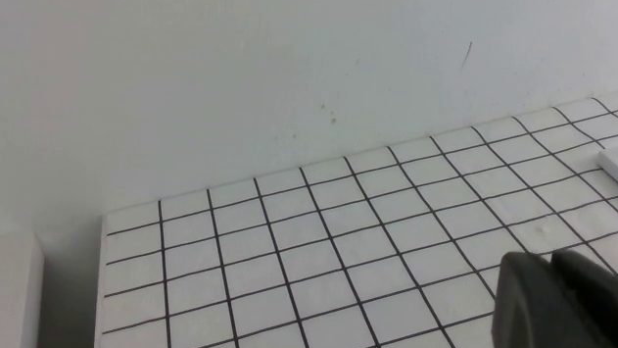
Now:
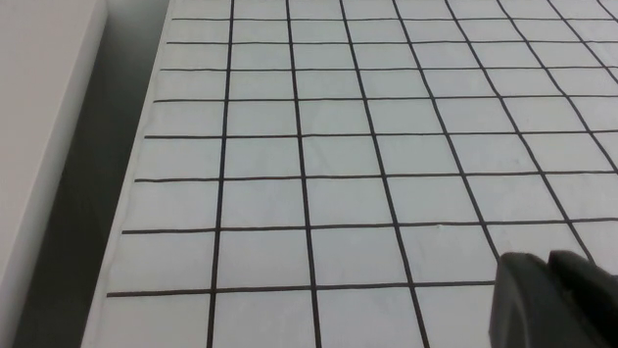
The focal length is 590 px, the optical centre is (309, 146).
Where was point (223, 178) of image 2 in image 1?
out of view
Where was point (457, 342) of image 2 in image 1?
out of view
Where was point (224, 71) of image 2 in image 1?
[163, 313]
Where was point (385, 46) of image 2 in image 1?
[309, 244]
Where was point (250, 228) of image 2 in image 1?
out of view
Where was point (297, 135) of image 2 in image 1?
out of view
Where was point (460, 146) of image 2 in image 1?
out of view
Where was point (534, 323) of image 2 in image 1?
on the gripper
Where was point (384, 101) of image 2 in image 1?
[317, 313]
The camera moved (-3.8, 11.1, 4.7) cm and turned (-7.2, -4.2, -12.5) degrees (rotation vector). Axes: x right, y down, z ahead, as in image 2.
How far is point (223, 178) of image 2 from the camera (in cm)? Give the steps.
Same point in image 1: out of view, so can't triangulate
Depth ≈ 37.8 cm
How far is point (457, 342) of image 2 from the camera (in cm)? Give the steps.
Same point in image 1: out of view, so can't triangulate
Depth ≈ 29.4 cm
